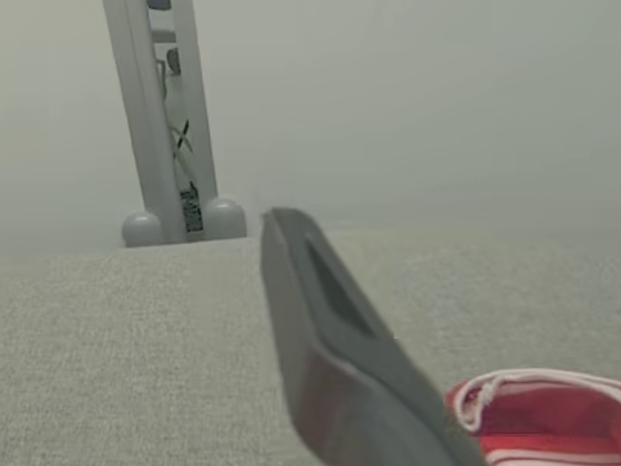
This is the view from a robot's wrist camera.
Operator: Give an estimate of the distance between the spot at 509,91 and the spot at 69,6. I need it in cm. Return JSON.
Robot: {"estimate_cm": 37.8}
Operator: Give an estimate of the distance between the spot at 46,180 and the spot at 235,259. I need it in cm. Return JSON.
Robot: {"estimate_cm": 35.4}
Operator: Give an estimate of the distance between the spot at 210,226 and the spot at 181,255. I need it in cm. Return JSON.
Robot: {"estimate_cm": 31.8}
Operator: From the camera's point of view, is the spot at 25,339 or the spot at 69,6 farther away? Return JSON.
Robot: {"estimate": "spot at 69,6"}
